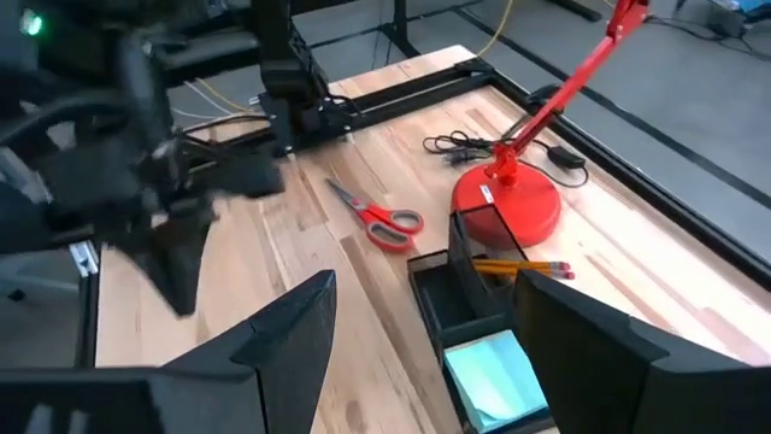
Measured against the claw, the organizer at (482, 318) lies right.
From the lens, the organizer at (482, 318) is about 40.0 centimeters away.
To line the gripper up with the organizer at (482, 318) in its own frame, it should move 8.2 centimeters right and 18.3 centimeters down.
